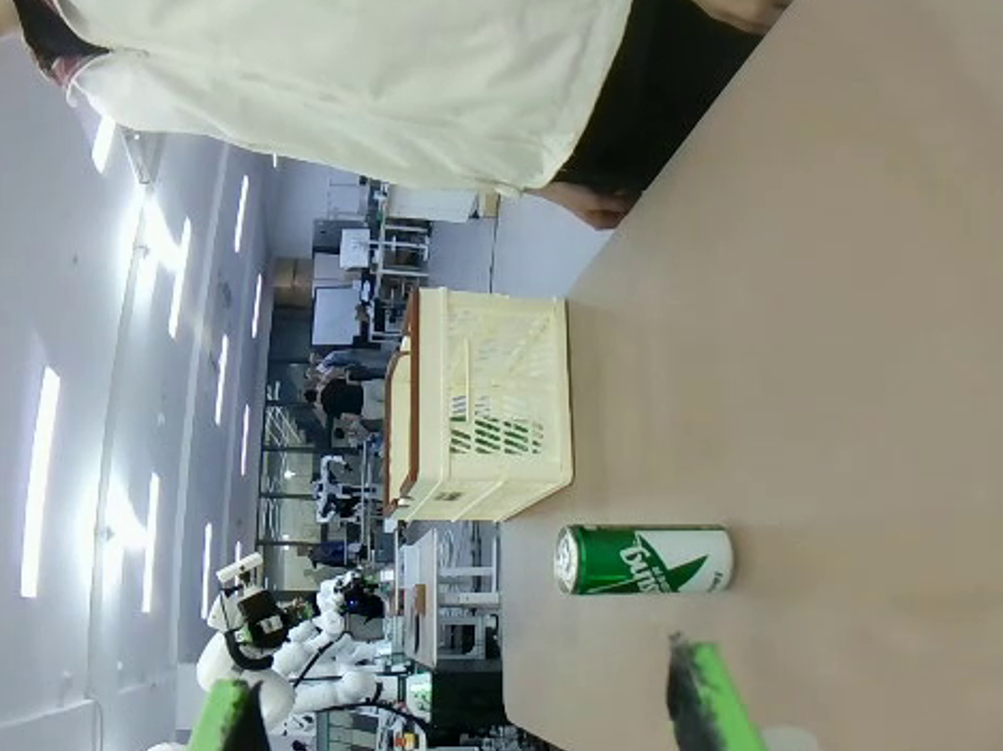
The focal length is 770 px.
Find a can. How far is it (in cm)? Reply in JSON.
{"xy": [599, 559], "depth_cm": 55.7}
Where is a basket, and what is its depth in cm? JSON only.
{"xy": [477, 394], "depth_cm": 95.0}
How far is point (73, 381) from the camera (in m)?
3.21
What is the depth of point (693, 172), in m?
0.65
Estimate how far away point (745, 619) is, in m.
0.55
